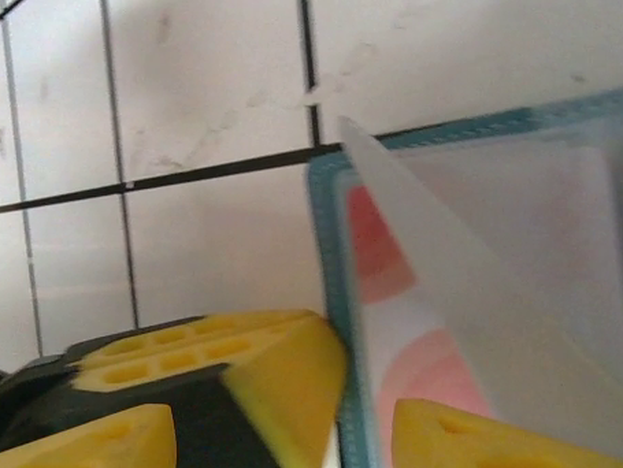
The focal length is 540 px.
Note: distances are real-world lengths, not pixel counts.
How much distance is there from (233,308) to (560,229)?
0.330 ft

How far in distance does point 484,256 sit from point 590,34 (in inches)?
1.78

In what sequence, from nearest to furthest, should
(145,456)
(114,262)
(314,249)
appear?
(145,456)
(314,249)
(114,262)

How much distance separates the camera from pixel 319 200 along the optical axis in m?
0.144

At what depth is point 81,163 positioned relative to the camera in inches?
8.99

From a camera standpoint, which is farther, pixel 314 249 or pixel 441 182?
pixel 314 249

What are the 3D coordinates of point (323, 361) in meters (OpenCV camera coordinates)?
(0.003, 0.031, 0.133)

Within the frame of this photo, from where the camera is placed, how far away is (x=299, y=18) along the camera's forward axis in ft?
0.472

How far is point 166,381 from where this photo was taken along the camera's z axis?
10.8cm

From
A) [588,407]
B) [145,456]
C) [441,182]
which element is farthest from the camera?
[441,182]

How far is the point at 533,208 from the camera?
4.36 inches

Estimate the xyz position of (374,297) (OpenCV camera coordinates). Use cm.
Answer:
(1.5, 1.5, 13.2)

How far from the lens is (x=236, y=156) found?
164 mm

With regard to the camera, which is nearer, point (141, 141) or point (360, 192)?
point (360, 192)

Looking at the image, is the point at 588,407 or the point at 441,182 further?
the point at 441,182

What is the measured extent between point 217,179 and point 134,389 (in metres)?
0.081

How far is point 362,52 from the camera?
133 millimetres

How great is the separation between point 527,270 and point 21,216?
0.846ft

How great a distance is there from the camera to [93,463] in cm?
6.9

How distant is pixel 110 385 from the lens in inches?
4.37

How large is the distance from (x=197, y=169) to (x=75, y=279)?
10.5 cm

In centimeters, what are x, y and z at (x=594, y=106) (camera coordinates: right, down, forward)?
(5.1, -2.3, 10.2)

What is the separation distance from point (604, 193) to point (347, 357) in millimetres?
71
